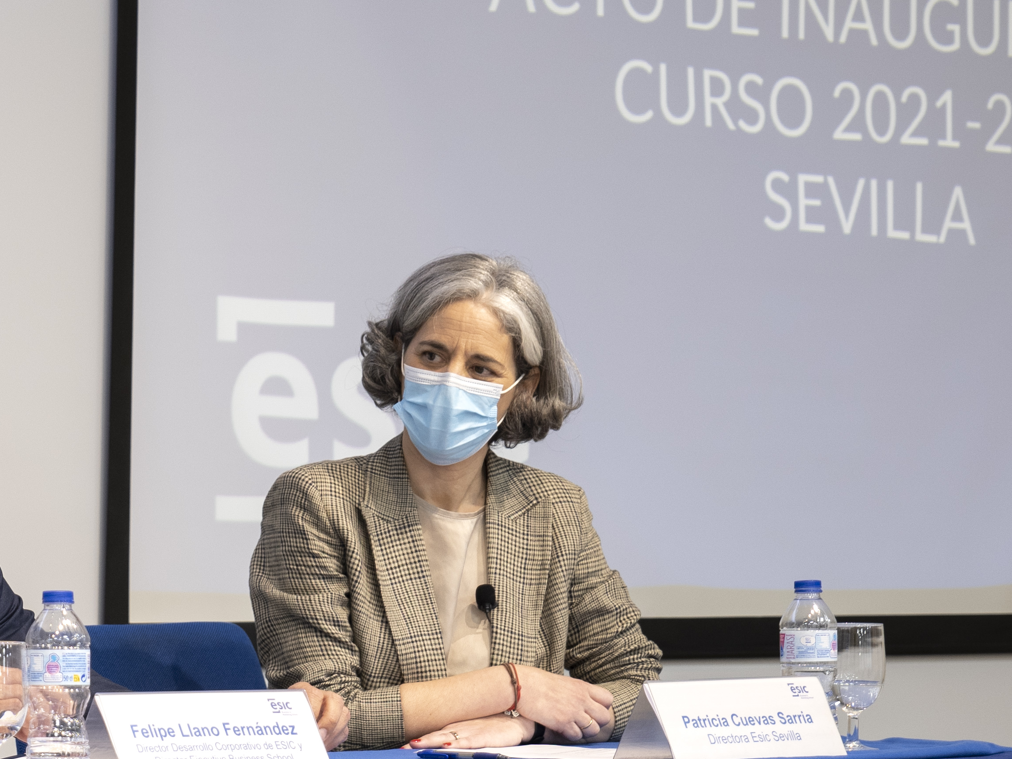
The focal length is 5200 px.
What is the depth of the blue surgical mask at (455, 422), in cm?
614.0
